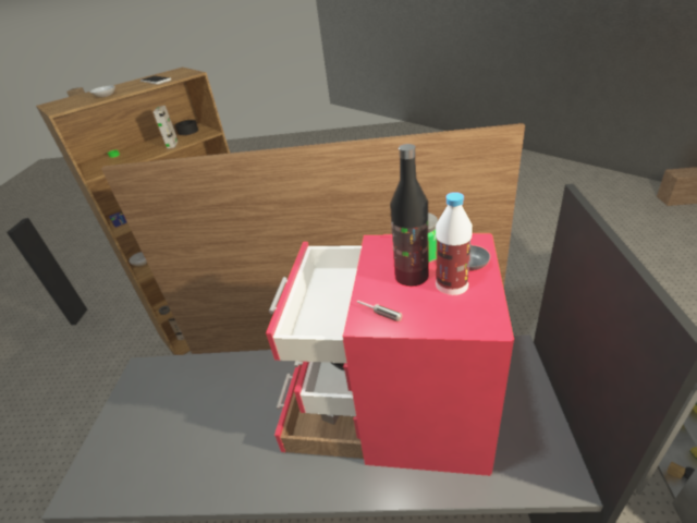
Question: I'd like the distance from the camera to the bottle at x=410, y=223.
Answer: Somewhere near 836 mm.

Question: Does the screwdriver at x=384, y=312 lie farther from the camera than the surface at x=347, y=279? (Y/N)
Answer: N

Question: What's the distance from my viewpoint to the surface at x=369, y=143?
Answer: I'd say 1391 mm.

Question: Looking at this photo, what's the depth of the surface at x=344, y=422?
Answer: The surface at x=344, y=422 sits about 1220 mm away.

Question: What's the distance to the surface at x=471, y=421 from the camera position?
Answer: The surface at x=471, y=421 sits about 941 mm away.

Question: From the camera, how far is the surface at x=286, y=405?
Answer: Roughly 1188 mm.

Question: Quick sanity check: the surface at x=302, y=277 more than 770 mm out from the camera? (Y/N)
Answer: Y

